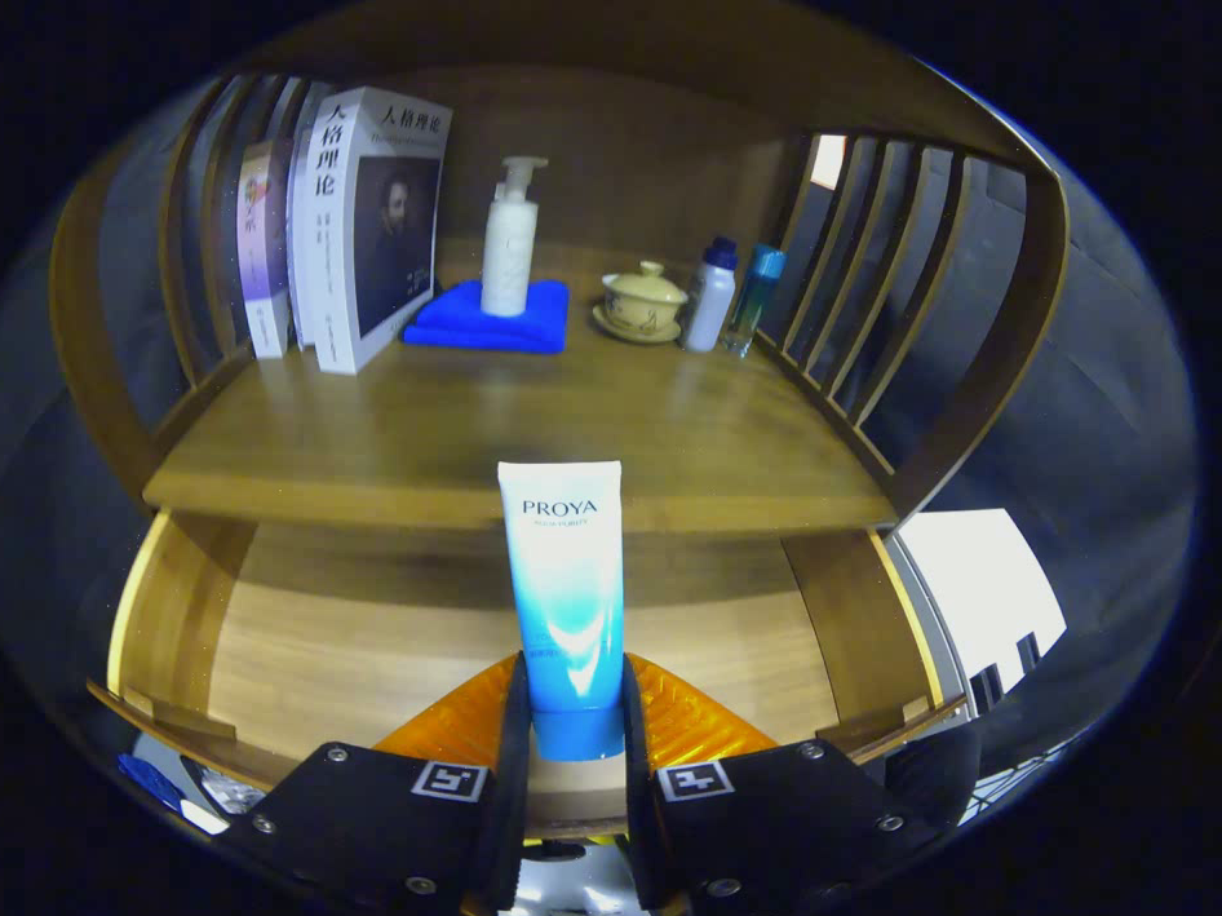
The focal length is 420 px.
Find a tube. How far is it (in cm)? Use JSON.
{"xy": [566, 583], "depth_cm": 11.5}
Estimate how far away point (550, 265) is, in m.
0.399
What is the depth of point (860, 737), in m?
0.195
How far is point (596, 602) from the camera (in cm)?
11.6
